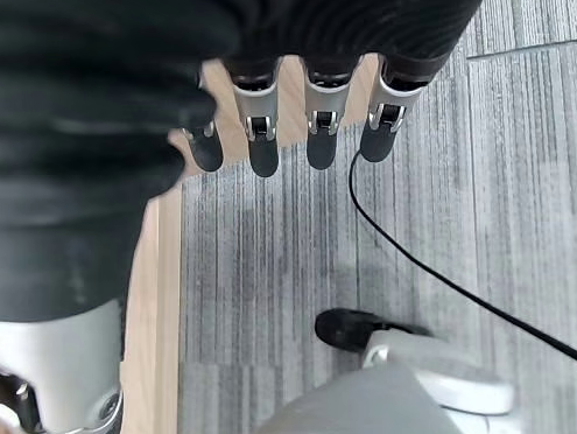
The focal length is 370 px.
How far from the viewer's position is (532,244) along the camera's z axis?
1.786 ft

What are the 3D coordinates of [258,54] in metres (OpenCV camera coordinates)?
(-0.007, -0.034, 0.080)

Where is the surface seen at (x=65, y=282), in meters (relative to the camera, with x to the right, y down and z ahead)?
(-0.034, 0.010, 0.053)

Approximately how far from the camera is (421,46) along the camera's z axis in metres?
0.085

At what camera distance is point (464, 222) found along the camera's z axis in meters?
0.575

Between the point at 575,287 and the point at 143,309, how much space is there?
2.150ft

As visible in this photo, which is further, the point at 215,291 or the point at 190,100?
the point at 215,291

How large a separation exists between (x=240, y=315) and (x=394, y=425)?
525 mm

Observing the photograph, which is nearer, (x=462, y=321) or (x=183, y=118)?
(x=183, y=118)

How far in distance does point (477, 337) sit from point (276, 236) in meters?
0.341

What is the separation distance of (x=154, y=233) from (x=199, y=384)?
291 mm

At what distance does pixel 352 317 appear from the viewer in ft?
1.881

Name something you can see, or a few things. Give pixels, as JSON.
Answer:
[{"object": "carpet", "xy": [551, 186]}]

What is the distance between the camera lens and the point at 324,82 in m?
0.132

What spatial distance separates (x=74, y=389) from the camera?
6.6 cm

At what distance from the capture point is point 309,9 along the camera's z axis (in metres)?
0.065

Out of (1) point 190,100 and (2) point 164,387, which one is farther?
(2) point 164,387

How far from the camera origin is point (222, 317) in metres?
0.653
